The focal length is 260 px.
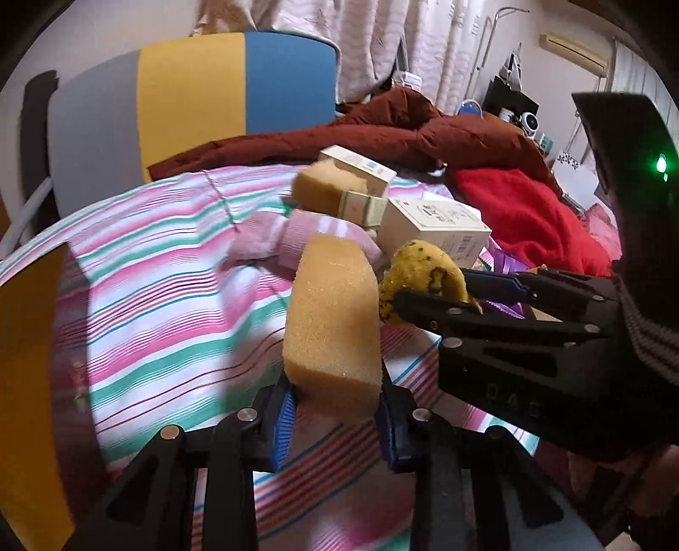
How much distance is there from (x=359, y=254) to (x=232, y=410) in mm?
118

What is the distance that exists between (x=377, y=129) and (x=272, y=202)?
249 millimetres

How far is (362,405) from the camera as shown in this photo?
9.1 cm

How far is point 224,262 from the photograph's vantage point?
0.22 m

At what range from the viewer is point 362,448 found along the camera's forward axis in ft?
0.45

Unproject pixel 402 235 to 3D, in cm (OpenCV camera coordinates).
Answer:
(5.5, -4.8, 20.2)

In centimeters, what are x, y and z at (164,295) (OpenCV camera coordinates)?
(-14.2, -0.1, 18.6)

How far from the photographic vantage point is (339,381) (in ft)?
0.28

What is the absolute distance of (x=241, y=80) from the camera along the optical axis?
0.61 m

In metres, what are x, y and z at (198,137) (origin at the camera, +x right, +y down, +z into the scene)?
(-0.449, -0.529, 0.665)

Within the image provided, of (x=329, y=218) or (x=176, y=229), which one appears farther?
(x=176, y=229)

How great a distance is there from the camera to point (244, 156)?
0.36 m

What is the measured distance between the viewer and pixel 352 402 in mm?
91

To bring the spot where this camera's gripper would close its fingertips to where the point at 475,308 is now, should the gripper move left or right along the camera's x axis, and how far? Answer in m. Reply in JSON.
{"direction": "right", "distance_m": 0.066}

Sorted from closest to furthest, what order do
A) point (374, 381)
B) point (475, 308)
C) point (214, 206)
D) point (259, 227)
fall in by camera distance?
point (374, 381) < point (475, 308) < point (259, 227) < point (214, 206)

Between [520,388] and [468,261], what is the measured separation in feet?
0.68

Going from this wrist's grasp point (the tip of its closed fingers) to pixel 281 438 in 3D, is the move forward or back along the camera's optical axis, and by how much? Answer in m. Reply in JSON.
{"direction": "back", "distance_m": 0.057}

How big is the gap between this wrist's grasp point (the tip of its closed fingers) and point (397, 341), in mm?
79

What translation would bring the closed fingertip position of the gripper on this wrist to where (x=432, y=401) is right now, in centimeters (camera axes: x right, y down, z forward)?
(6.9, 3.8, 3.0)

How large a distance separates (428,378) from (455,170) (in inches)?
16.51

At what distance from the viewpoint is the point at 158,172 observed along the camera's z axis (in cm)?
40.2

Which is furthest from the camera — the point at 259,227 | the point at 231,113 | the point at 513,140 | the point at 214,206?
the point at 231,113

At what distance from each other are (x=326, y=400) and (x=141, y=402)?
0.433ft

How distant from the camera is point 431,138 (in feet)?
1.25

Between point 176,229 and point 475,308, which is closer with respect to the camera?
point 475,308

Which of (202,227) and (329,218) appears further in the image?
(202,227)

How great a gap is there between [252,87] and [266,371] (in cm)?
93.2
